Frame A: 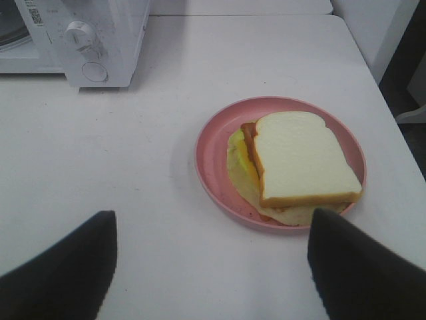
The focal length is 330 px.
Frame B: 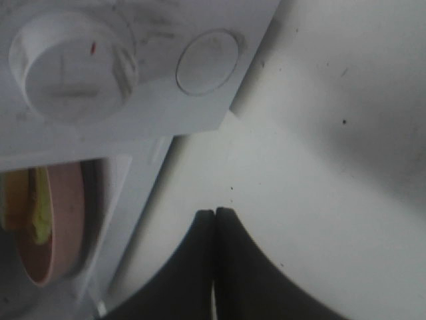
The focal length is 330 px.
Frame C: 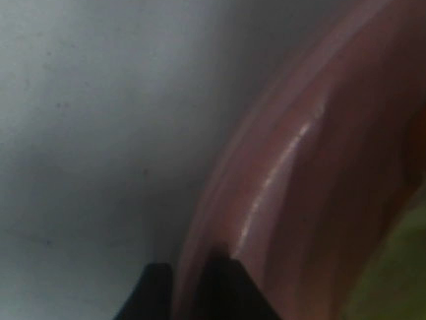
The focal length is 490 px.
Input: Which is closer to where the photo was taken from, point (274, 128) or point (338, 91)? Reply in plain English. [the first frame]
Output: Point (274, 128) sits closer.
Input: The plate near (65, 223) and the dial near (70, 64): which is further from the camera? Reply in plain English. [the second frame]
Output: The plate is further away.
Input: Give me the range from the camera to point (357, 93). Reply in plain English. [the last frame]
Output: I'd say 0.102 m.
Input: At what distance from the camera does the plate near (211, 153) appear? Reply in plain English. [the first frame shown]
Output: The depth is 0.443 m.
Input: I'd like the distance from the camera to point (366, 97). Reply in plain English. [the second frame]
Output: It's about 0.149 m away.
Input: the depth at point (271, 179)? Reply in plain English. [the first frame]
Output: Its depth is about 0.363 m.
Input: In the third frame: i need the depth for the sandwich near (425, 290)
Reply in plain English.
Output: About 0.101 m.
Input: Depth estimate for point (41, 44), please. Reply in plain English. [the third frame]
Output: The depth is 0.103 m.
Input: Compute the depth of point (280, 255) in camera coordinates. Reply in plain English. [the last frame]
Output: Estimated at 0.111 m.
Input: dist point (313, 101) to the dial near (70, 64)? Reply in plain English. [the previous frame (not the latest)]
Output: Around 0.117 m, point to point.
